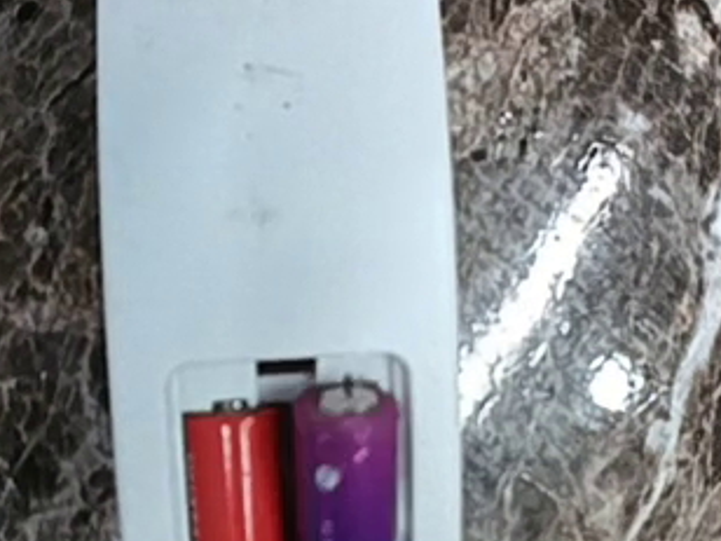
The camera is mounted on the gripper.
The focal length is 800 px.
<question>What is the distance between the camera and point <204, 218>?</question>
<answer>7.5 cm</answer>
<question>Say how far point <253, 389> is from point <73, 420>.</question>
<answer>2.9 cm</answer>
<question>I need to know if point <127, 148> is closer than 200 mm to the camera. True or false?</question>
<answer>True</answer>
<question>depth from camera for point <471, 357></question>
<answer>10.5 cm</answer>
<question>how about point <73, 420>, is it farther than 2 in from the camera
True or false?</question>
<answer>True</answer>
